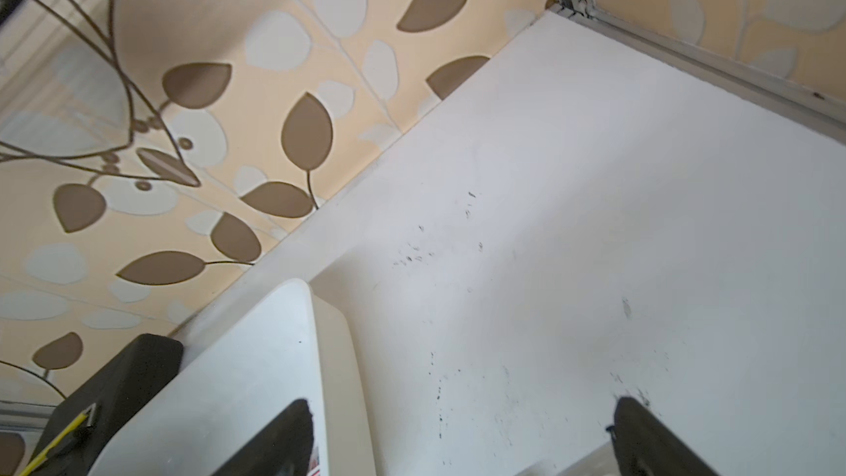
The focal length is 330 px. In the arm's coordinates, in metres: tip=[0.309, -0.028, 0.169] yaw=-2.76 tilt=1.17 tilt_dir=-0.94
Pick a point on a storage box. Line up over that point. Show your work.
Storage box: pixel (256, 361)
Where the gripper would land: (593, 462)
Gap right in the picture ~ -0.341 m
Gap up in the picture ~ 0.096 m
Picture right, in the arm's axes = (cos(yaw), sin(yaw)) = (cos(-2.76), sin(-2.76)) = (-0.928, -0.372)
Picture up, in the arm's axes = (-sin(yaw), cos(yaw)) = (0.372, -0.928)
Move = gap right * picture right + gap up * picture up = -0.341 * (-0.928, -0.372) + 0.096 * (0.372, -0.928) = (0.352, 0.038) m
Goal = tip + move = (0.309, -0.028) + (0.352, 0.038) = (0.661, 0.010) m
Length of the move = sqrt(0.352**2 + 0.038**2) = 0.354 m
Lined up to begin with (within 0.02 m)? 0.354 >= 0.02, so no
